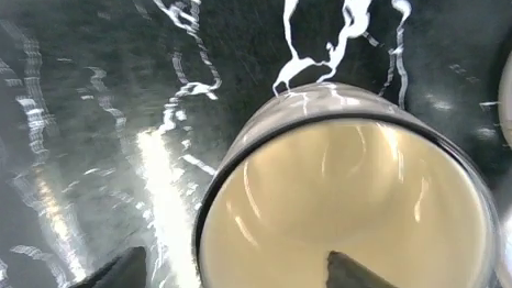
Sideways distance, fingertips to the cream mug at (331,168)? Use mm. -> 44 mm to the right, roughly.
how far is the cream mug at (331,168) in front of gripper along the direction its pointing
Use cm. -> It's 6.0 cm.
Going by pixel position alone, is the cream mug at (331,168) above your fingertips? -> Yes.
